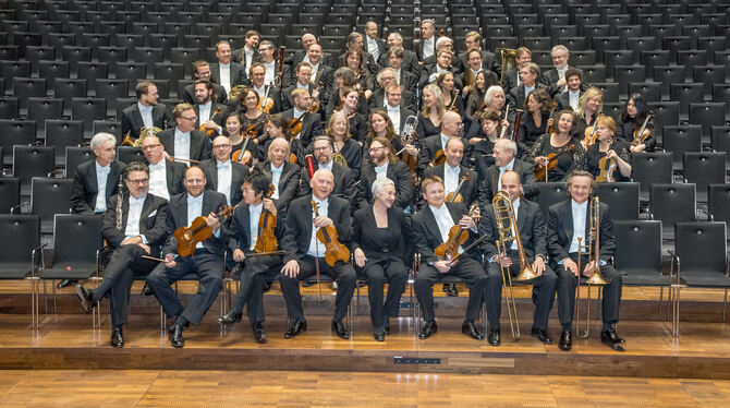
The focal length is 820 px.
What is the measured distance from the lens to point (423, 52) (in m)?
7.86

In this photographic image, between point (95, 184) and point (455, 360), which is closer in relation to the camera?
point (455, 360)

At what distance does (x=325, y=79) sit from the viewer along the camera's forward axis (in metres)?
6.94

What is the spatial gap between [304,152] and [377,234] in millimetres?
1129

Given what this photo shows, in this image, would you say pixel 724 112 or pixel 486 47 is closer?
pixel 724 112

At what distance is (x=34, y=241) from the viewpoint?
204 inches

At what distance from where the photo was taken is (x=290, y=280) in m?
4.88

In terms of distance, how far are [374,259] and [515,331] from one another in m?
0.96

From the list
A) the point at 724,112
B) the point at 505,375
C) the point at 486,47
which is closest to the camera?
the point at 505,375

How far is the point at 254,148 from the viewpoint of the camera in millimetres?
5961

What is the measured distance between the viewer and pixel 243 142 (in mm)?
5953

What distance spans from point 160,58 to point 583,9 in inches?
184

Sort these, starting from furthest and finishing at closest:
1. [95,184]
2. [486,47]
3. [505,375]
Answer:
[486,47] > [95,184] > [505,375]

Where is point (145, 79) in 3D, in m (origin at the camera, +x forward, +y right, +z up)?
(7.82, -2.09, 1.19)

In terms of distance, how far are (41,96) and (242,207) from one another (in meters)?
3.45

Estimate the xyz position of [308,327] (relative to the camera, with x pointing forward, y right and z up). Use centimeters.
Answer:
(508, -35, -77)

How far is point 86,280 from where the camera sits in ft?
18.3

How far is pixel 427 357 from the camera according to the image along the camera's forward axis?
467 centimetres

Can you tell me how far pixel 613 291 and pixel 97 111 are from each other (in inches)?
178

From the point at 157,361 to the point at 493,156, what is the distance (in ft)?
8.30

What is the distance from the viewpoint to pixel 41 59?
823 centimetres

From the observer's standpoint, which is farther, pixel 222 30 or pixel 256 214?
pixel 222 30

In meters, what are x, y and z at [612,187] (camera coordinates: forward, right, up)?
(5.42, 1.64, 0.11)
